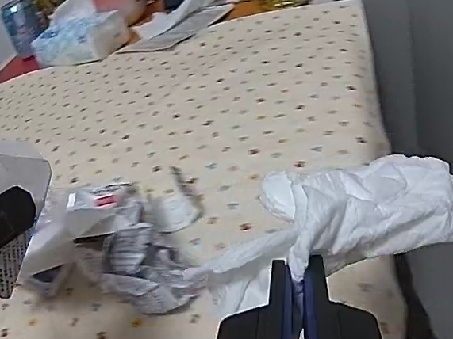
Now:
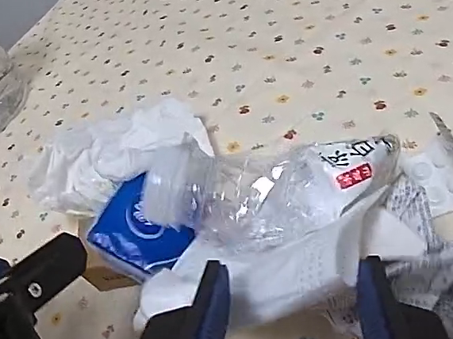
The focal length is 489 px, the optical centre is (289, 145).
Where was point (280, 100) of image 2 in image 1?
[96, 172]
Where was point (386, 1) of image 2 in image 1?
[178, 97]
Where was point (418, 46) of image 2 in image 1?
[191, 127]
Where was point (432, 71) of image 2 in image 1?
[195, 143]
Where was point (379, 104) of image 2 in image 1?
[156, 168]
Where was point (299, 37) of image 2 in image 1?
[116, 129]
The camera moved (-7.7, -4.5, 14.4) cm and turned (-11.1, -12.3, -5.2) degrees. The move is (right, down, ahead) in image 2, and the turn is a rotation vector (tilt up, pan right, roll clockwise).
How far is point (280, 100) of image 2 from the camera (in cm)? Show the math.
Match in image 1: (96, 172)
Lens distortion: too large to triangulate
Estimated depth ≈ 31.9 cm
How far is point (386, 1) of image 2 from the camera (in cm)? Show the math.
Match in image 1: (178, 97)
Lens distortion: too large to triangulate
Estimated depth ≈ 37.5 cm
